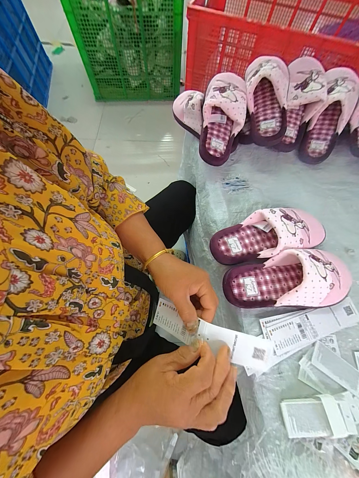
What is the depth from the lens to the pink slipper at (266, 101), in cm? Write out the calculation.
Edges: (266, 56), (266, 147)
True size across the view ≈ 22.1 cm
Size in pixels = 147 - 56 = 91 px
Focal length ≈ 180 px
Depth = focal length × true size / size in pixels = 180 × 22.1 / 91 = 43.7 cm
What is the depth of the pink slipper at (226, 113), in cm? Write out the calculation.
Edges: (227, 72), (219, 166)
True size across the view ≈ 22.4 cm
Size in pixels = √((227 - 219)² + (166 - 72)²) = 94 px
Depth = focal length × true size / size in pixels = 180 × 22.4 / 94 = 42.9 cm
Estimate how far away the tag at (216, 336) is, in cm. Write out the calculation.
Edges: (154, 315), (270, 362)
True size across the view ≈ 19.0 cm
Size in pixels = √((270 - 154)² + (362 - 315)²) = 125 px
Depth = focal length × true size / size in pixels = 180 × 19.0 / 125 = 27.4 cm
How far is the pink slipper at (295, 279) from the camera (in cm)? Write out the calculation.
Edges: (222, 279), (351, 277)
True size across the view ≈ 23.2 cm
Size in pixels = √((351 - 222)² + (279 - 277)²) = 129 px
Depth = focal length × true size / size in pixels = 180 × 23.2 / 129 = 32.4 cm
